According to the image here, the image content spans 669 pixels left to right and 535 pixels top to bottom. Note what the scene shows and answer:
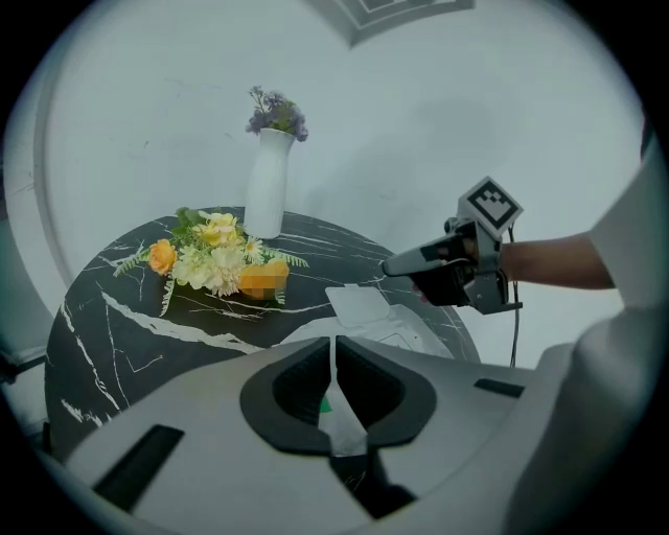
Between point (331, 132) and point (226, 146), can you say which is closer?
point (226, 146)

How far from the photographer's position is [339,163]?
1.978ft

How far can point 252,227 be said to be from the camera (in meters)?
0.334

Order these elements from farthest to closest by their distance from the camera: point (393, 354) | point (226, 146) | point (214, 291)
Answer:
point (226, 146), point (214, 291), point (393, 354)

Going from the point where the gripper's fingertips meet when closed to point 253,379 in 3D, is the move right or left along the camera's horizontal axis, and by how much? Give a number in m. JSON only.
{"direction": "left", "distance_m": 0.043}

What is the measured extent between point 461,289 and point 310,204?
70.9 centimetres

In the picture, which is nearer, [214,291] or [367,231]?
[214,291]

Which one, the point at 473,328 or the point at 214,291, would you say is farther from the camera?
the point at 473,328

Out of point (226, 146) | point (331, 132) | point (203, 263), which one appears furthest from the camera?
point (331, 132)

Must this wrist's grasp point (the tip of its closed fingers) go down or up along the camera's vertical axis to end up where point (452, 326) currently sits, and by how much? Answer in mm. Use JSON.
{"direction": "down", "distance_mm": 81}

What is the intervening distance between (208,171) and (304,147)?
0.411 m

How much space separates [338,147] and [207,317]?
0.730 meters

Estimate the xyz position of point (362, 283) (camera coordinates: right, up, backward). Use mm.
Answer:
(59, -40, -321)

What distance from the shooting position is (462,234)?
0.525ft

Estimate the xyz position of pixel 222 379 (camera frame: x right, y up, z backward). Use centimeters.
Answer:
(-4.9, -5.1, -5.2)

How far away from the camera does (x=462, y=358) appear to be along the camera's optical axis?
205 millimetres

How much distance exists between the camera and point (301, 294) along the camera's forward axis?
242 millimetres

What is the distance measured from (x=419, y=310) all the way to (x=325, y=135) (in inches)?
30.50

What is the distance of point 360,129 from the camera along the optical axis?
51.0cm

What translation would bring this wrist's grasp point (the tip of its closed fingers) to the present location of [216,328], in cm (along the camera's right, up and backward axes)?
(-13.9, -1.9, -3.6)

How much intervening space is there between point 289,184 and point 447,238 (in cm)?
67.3

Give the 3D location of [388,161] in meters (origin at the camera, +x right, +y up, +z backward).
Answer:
(0.199, 0.376, -0.497)

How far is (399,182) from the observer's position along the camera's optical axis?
49.8cm

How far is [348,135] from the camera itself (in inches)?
21.34

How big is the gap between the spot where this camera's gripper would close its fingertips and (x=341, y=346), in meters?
0.016

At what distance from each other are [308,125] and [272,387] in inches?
31.85

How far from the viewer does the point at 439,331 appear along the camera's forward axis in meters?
0.255
